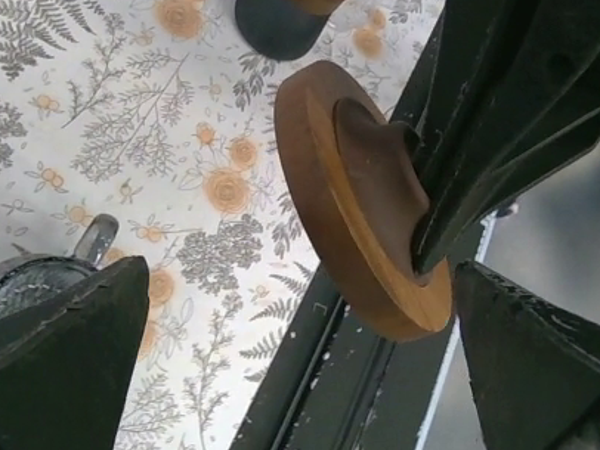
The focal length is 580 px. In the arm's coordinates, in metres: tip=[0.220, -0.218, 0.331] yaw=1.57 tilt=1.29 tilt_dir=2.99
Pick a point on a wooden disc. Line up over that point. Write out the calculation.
Wooden disc: pixel (359, 201)
Spot straight below the gripper: (83, 366)
Error right in the image ≈ 0.021 m
Error up in the image ≈ 0.024 m
Image right, in the arm's axes = (cos(yaw), sin(yaw)) = (cos(1.57), sin(1.57)) = (0.001, 1.000)
Image up, in the arm's axes = (-sin(yaw), cos(yaw)) = (-1.000, 0.001)
Move = error right * image right + error up * image up = 0.021 * (0.001, 1.000) + 0.024 * (-1.000, 0.001) = (-0.024, 0.021) m
Goal = tip + move = (0.220, -0.218) + (-0.024, 0.021) = (0.196, -0.197) m
Length of the move = sqrt((-0.024)^2 + 0.021^2) = 0.032 m
Already lined up (within 0.02 m)? 0.032 >= 0.02, so no
